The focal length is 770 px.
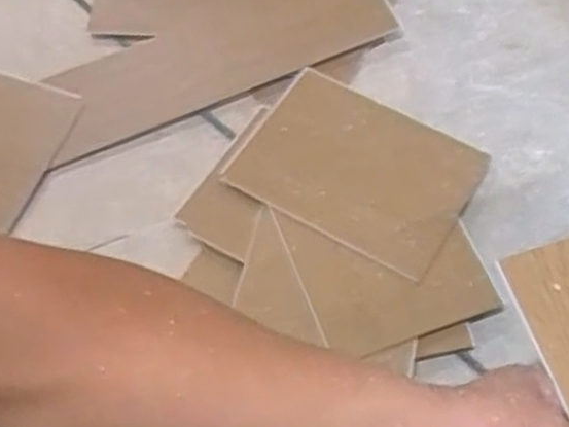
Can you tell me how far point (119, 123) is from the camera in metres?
0.930

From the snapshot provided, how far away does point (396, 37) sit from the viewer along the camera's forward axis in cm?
96.5

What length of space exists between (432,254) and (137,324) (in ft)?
1.571

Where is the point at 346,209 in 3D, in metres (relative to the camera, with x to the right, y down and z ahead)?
(0.066, -0.004, 0.819)

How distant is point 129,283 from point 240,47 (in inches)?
25.14

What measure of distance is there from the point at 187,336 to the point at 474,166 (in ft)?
1.865

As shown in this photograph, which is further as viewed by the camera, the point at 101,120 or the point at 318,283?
the point at 101,120

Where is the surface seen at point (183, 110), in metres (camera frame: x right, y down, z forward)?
(-0.119, -0.123, 0.937)

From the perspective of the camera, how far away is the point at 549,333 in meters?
0.471

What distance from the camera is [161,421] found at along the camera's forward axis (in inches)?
14.46

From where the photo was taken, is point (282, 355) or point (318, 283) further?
point (318, 283)

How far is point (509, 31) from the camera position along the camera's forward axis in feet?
3.165

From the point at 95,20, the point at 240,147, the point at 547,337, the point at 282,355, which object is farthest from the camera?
the point at 95,20

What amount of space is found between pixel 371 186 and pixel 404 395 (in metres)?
0.459

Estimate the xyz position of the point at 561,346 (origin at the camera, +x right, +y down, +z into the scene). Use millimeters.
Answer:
(172, 82, 465)

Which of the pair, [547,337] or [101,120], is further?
[101,120]

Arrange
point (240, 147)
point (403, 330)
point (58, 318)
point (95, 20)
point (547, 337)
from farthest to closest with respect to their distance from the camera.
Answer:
point (95, 20)
point (240, 147)
point (403, 330)
point (547, 337)
point (58, 318)

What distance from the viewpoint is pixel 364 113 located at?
90.2 cm

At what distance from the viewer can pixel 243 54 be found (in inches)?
37.95

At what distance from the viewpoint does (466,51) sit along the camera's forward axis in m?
0.954

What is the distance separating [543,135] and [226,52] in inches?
15.62

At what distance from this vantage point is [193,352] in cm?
36.7

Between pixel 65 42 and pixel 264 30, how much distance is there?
25.2cm
